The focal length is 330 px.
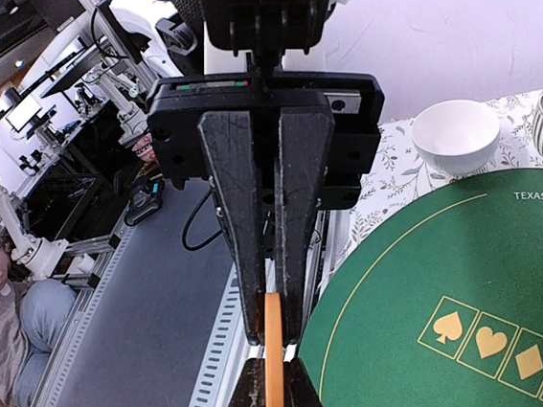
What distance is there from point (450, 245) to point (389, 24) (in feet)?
1.211

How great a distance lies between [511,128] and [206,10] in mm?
481

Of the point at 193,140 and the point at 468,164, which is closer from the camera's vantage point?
the point at 193,140

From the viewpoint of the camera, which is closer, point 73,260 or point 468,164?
point 468,164

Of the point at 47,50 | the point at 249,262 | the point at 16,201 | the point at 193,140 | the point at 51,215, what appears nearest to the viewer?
the point at 249,262

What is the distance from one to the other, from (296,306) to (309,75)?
0.307 feet

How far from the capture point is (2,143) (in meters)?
2.659

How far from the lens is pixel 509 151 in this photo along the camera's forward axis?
14.19 inches

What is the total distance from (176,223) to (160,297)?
0.174 m

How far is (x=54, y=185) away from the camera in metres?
2.984

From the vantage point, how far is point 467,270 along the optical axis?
0.296 metres

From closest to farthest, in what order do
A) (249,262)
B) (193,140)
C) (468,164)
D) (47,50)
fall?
(249,262)
(193,140)
(468,164)
(47,50)

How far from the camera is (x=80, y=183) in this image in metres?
3.245

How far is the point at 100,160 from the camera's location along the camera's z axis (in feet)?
10.845

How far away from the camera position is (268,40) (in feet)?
0.288

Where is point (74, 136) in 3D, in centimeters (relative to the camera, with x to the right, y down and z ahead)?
(-213.2, -72.5, 304.0)

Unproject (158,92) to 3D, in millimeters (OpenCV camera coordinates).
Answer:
(-46, -46, 123)

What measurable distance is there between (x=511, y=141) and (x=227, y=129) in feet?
1.450

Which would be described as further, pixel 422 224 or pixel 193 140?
pixel 422 224

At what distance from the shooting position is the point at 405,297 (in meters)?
0.315

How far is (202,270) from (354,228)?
0.805 ft

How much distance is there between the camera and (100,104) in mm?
3365

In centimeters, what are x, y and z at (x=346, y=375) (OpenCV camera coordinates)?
(7.4, 17.1, 28.9)
